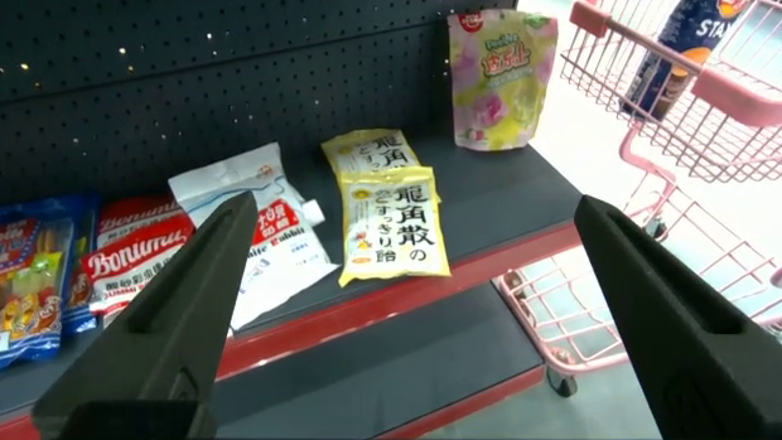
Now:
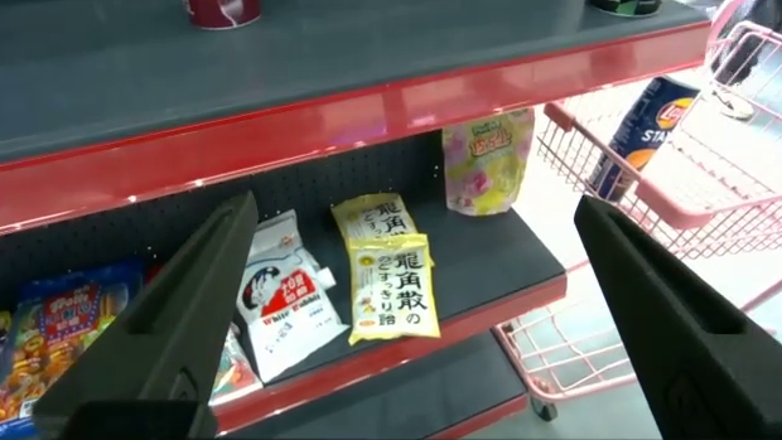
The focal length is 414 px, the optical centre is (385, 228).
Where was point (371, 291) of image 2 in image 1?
[367, 225]
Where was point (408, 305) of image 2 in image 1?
[411, 240]
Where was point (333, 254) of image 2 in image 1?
[322, 189]
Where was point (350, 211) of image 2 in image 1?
[342, 145]
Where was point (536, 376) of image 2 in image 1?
[554, 345]
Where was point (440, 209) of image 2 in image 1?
[447, 146]
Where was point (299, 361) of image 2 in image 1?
[278, 305]
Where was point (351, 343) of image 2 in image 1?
[342, 284]
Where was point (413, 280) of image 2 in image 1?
[416, 214]
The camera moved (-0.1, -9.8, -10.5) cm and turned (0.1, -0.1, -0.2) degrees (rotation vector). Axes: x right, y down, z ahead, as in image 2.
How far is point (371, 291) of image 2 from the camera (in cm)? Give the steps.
Match in image 1: (367, 225)
Lens distortion: small
Corrected for the turn = (367, 225) rotated by (-0.1, 0.1, 0.2) degrees = (368, 226)
Shift in y = 226 - 291 = -65 px
Pixels from centre = 226 - 228 = -2 px
Depth = (focal length * move down - pixels from centre * move ahead) / shift = (414 * (-9.8) - (-2) * (-10.5)) / (-65) = (-4057.2 - 21) / (-65) = -4078.2 / (-65) = 62.7 cm
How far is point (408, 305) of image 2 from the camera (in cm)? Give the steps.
Match in image 1: (411, 240)
Lens distortion: small
Corrected for the turn = (411, 240) rotated by (-0.1, 0.1, 0.2) degrees = (412, 241)
Shift in y = 241 - 305 = -64 px
Pixels from centre = 241 - 228 = 13 px
Depth = (focal length * move down - pixels from centre * move ahead) / shift = (414 * (-9.8) - 13 * (-10.5)) / (-64) = (-4057.2 - (-136.5)) / (-64) = -3920.7 / (-64) = 61.3 cm
